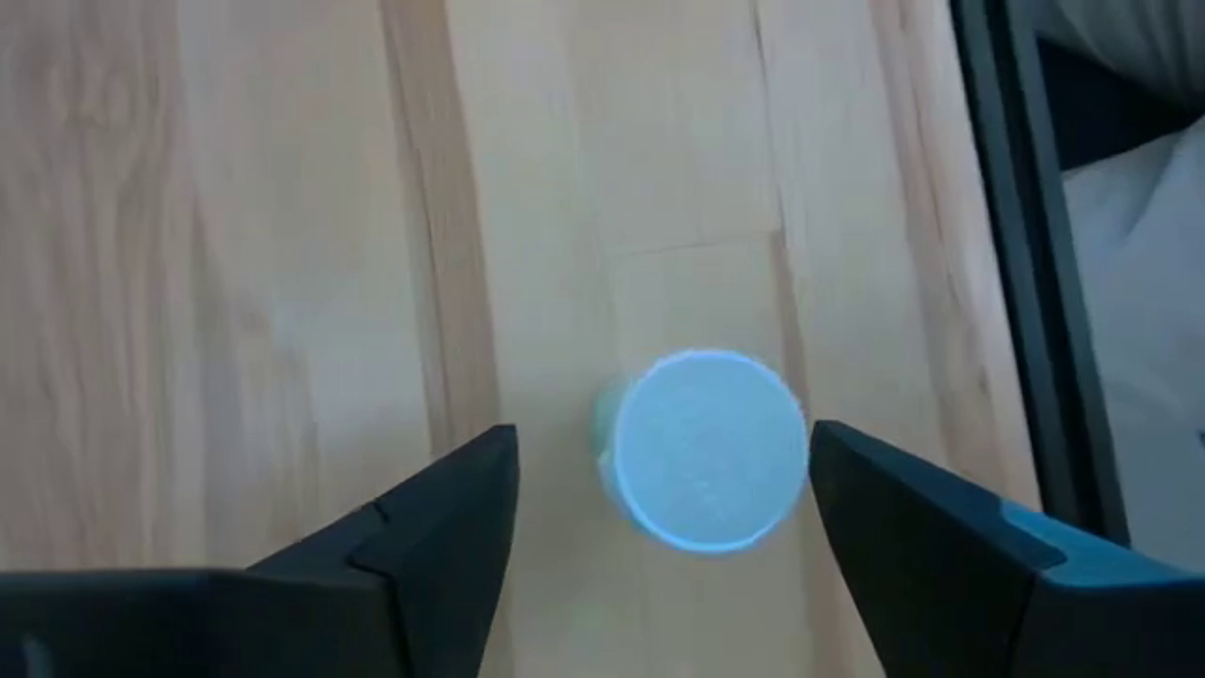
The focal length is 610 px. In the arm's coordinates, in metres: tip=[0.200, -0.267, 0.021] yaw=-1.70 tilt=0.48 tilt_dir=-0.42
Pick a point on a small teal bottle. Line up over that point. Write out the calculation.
Small teal bottle: pixel (701, 452)
Spot straight below the gripper: (665, 451)
Gap right in the image ≈ -0.003 m
Gap up in the image ≈ 0.002 m
Image right, in the arm's axes = (cos(yaw), sin(yaw)) = (cos(-1.70), sin(-1.70)) = (-0.129, -0.992)
Image up, in the arm's axes = (-sin(yaw), cos(yaw)) = (0.992, -0.129)
Move = gap right × image right + gap up × image up = -0.003 × (-0.129, -0.992) + 0.002 × (0.992, -0.129) = (0.002, 0.003) m
Target = tip + move = (0.200, -0.267) + (0.002, 0.003) = (0.202, -0.264) m
Distance to move = √(0.002² + 0.003²) = 0.004 m
Lined up before the move (within 0.02 m)? 0.004 < 0.02, so yes
